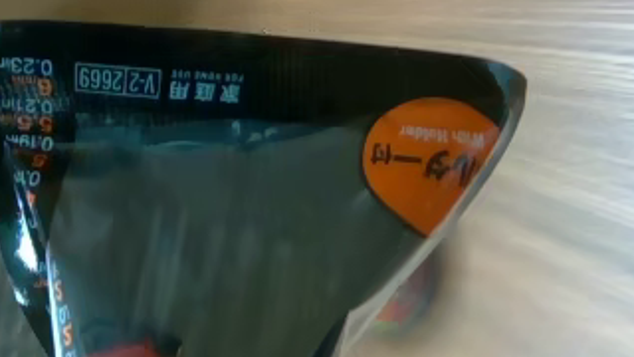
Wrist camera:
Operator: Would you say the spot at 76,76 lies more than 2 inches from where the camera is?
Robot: yes
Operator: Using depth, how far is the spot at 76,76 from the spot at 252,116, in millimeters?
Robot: 23 millimeters
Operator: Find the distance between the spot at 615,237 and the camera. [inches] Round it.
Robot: 9 inches
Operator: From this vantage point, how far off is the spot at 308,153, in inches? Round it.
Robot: 3 inches
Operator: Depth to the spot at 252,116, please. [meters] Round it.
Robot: 0.08 meters
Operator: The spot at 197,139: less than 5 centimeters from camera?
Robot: no
